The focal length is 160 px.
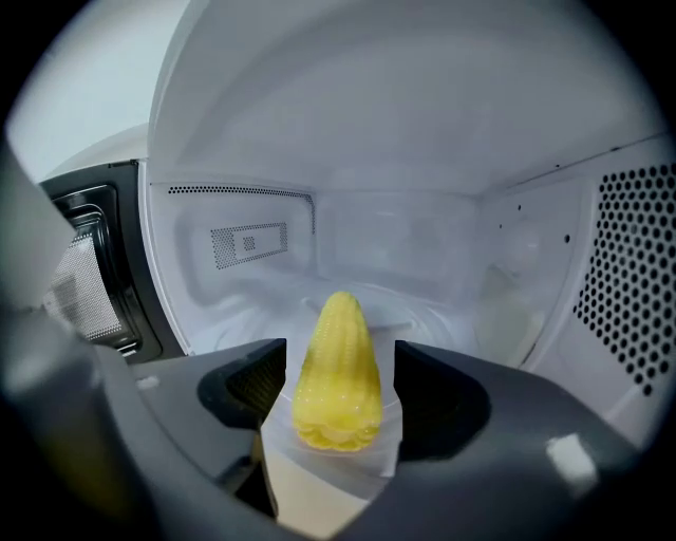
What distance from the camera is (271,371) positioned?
0.069 metres

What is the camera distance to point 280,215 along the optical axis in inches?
10.25

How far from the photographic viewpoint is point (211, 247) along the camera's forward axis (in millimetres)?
171

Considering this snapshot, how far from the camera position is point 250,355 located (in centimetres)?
6.1

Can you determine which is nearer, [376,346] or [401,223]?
[376,346]

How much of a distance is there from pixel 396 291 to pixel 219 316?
0.273 m

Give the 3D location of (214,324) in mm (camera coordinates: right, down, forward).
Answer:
(-159, 75, 169)

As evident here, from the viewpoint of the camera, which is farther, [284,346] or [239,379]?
[284,346]

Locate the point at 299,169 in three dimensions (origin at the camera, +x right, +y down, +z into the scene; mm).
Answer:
(-55, -137, 202)

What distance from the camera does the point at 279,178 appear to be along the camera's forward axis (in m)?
0.202

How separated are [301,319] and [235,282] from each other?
111 millimetres

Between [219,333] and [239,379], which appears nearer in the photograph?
[239,379]

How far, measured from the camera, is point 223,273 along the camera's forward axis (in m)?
0.190

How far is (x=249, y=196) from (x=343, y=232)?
0.176 metres

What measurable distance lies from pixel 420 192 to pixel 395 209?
0.048m

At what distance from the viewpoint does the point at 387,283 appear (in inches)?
11.05

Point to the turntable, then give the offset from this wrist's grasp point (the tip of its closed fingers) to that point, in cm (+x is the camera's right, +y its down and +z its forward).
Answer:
(445, 314), offset (16.4, 1.7, 9.8)

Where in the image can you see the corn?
[336, 379]

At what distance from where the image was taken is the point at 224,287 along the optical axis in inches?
7.49
